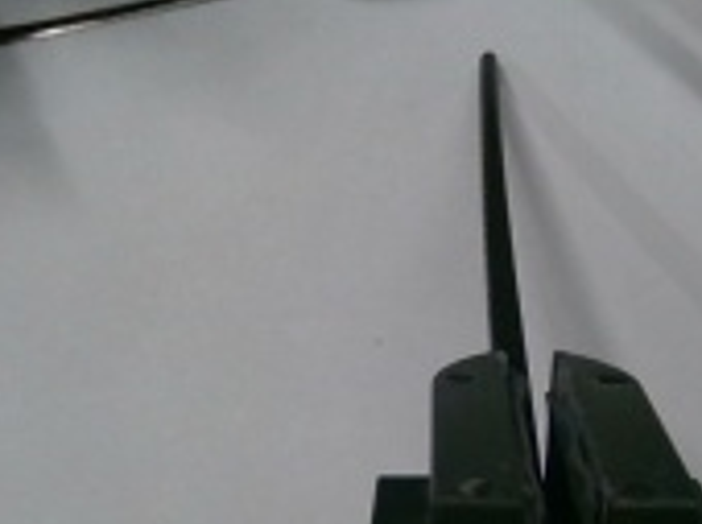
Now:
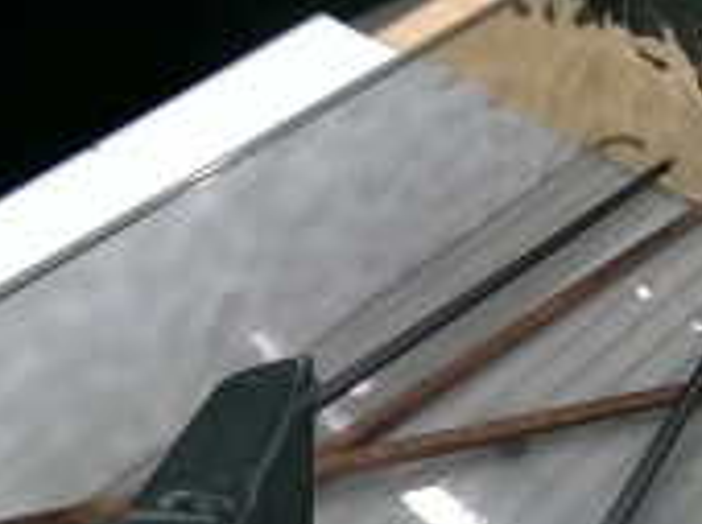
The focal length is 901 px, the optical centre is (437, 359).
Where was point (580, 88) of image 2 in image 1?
out of view
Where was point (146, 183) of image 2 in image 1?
out of view
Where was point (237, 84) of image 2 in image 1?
out of view
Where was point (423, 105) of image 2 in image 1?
out of view
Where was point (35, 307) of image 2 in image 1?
out of view
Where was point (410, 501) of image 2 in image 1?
out of view
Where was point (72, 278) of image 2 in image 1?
out of view
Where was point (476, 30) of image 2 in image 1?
out of view
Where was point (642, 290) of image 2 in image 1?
out of view
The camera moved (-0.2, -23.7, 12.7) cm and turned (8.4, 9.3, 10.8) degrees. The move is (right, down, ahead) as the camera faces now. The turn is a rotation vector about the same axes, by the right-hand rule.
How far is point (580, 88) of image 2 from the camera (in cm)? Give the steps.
In image 1: out of view, so can't triangulate
Estimated depth ≈ 31.1 cm
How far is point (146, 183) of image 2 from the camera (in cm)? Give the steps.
In image 1: out of view, so can't triangulate
Estimated depth ≈ 34.4 cm
